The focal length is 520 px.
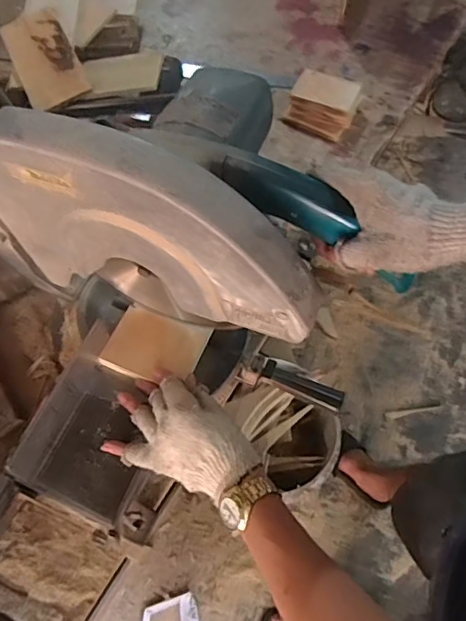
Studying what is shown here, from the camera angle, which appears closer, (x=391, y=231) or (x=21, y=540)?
(x=391, y=231)

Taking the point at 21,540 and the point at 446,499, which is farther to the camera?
the point at 446,499

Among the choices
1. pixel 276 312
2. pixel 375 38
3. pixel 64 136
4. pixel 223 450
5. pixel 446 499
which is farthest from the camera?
pixel 375 38

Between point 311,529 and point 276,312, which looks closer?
point 276,312

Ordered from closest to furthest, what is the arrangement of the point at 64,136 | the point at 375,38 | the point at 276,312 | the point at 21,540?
the point at 64,136 → the point at 276,312 → the point at 21,540 → the point at 375,38

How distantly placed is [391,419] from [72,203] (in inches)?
46.97

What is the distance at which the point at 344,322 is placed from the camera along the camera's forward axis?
152.4cm

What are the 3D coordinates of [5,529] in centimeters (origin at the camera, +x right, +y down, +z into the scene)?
(-25.0, 24.0, 57.0)

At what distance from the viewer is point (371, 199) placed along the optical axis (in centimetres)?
43.9

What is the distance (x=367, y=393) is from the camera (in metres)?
1.448

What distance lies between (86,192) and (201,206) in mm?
102

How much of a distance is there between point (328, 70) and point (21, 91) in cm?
53.4

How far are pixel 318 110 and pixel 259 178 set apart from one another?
0.460 meters

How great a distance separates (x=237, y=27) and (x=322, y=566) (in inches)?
36.40

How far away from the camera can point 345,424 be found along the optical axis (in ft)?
4.614

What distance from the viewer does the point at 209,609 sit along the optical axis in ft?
3.993

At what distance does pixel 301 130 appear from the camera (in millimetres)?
854

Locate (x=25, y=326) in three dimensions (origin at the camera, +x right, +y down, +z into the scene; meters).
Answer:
(-0.277, 0.021, 0.678)

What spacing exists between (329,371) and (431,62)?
836mm

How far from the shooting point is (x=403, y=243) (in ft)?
1.412

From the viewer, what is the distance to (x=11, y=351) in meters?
0.668

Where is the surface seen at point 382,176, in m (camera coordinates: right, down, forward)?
(0.129, -0.116, 0.446)

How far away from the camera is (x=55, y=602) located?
55.7 cm
